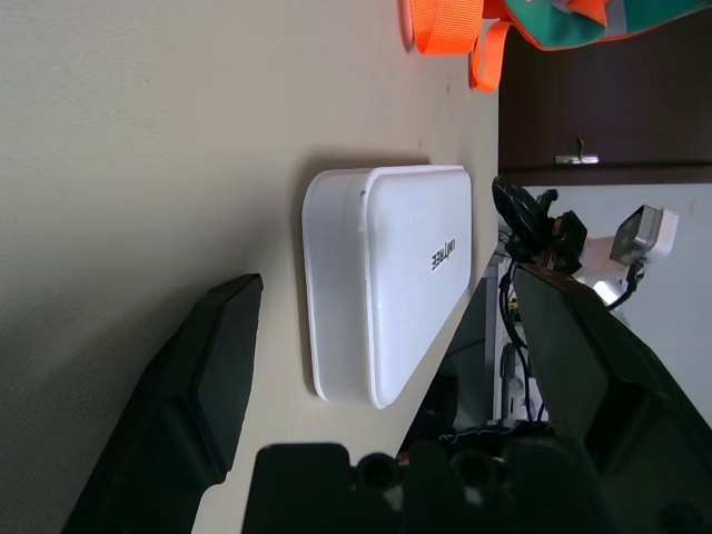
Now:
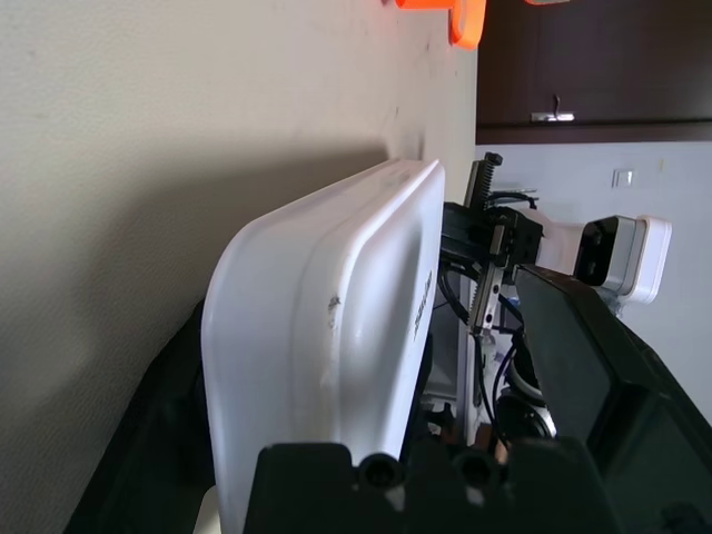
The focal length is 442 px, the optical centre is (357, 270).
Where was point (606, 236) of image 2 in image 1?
moved
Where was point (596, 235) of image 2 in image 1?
moved
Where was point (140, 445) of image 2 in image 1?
on the gripper
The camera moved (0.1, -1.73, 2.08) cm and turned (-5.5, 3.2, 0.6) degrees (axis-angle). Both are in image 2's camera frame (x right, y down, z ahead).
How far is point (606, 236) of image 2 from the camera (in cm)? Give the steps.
Match in image 1: it moved, so can't triangulate
Depth: about 25.4 cm
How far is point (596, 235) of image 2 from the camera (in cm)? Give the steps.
Match in image 1: it moved, so can't triangulate
Depth: about 26.5 cm
